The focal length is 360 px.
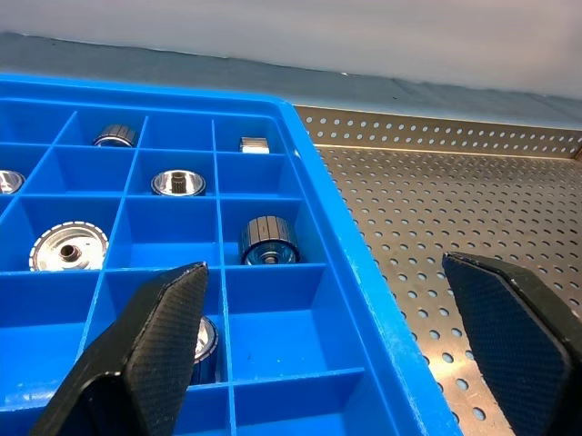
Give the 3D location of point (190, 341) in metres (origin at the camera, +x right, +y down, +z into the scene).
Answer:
(-0.025, 0.030, 0.089)

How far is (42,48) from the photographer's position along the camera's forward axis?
1.541 ft

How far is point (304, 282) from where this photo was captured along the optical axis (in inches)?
7.14

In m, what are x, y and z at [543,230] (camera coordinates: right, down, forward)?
(0.238, 0.009, 0.336)

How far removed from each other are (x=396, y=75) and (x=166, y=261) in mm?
546

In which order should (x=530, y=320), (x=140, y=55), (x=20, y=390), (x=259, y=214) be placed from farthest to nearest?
(x=140, y=55), (x=259, y=214), (x=20, y=390), (x=530, y=320)

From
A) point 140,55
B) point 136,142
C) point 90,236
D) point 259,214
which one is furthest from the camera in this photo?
point 140,55

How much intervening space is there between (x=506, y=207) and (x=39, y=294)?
38.6cm

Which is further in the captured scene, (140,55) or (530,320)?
(140,55)

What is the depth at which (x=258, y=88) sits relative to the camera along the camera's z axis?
48.2 centimetres

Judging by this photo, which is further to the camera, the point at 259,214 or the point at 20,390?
the point at 259,214

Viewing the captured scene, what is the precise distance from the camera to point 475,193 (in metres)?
0.368

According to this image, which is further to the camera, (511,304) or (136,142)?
(136,142)

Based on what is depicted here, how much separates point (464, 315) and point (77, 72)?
0.501m

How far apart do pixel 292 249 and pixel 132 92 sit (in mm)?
182

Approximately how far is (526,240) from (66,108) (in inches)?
15.45

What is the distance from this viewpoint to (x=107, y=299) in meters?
0.156

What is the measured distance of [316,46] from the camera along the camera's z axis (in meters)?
0.558

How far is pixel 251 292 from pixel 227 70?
1.392 ft

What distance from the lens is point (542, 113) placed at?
60.1 cm

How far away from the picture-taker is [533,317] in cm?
6.7

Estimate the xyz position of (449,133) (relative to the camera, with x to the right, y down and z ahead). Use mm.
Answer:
(191, -105, 431)

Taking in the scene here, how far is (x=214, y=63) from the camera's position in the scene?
0.525 metres
